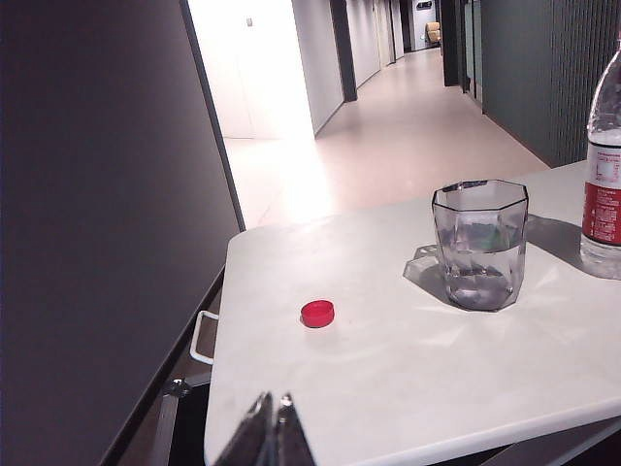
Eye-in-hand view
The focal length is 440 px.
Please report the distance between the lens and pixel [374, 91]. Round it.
526 centimeters.
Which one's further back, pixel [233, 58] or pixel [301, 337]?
Pixel [233, 58].
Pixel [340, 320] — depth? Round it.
44 centimeters.
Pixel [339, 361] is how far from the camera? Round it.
38 centimeters.
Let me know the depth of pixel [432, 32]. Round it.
540 centimeters.
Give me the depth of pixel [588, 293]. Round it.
41 centimeters.
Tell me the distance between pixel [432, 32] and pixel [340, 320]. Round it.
574 centimeters.
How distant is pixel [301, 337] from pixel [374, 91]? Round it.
520 centimeters.
